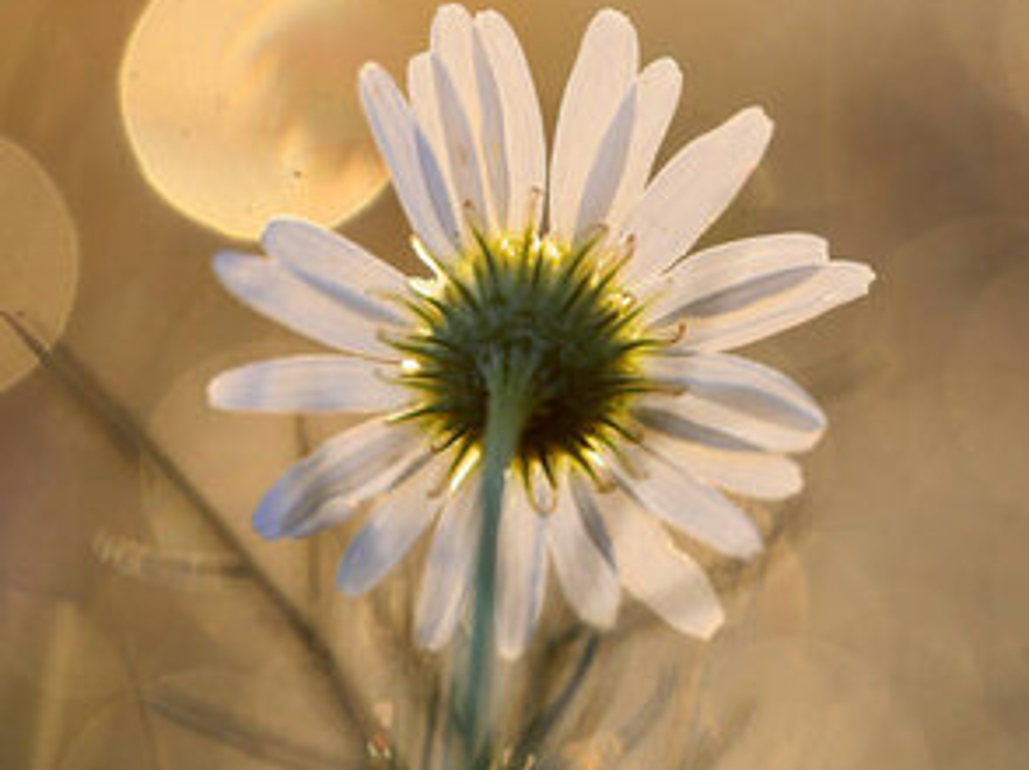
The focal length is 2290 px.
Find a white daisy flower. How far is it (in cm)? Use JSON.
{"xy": [551, 327], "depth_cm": 10.8}
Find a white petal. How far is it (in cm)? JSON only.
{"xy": [589, 113], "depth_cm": 10.6}
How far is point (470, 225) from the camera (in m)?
0.107
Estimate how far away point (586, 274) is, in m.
0.108
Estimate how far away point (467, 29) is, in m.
0.104
